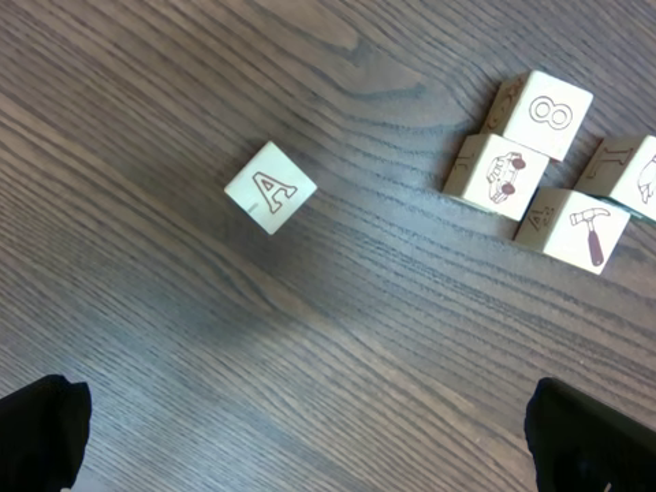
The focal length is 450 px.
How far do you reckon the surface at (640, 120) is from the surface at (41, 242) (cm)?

About 30.8 cm

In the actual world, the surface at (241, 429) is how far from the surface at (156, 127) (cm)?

About 16.8 cm

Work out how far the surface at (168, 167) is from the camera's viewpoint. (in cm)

About 21.5 cm

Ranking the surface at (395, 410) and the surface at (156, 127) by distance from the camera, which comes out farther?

The surface at (395, 410)

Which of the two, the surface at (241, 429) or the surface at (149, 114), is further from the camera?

The surface at (241, 429)

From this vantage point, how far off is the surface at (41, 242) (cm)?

About 21.6 cm

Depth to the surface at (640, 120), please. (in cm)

About 23.2 cm

